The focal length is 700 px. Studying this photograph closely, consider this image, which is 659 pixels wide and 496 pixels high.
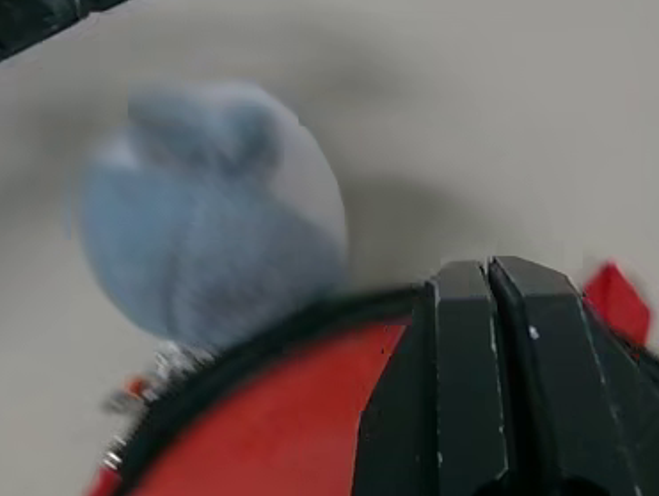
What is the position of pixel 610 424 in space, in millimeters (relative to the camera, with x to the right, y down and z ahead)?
(26, 16, 62)

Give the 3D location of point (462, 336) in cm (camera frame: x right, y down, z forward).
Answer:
(1.4, 0.9, 7.3)

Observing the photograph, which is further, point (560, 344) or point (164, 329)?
point (164, 329)

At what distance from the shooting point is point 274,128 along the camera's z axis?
172 mm

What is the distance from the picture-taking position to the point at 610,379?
0.066 metres

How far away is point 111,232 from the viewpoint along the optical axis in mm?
179

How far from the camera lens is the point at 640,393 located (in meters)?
0.065

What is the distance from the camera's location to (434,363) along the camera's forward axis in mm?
73

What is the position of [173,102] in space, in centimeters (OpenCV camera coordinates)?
(-3.7, -3.5, 16.9)

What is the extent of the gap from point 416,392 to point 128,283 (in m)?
0.126

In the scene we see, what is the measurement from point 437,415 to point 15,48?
0.150 metres

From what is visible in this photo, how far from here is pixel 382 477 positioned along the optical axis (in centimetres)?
6.3

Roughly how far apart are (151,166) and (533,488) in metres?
0.130

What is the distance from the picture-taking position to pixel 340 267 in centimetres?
20.1

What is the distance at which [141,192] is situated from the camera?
0.566 ft

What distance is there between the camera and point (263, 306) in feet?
0.632

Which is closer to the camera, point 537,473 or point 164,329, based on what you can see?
point 537,473

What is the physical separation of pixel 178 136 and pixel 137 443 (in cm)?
8.4

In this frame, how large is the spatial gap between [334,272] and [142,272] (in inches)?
2.04
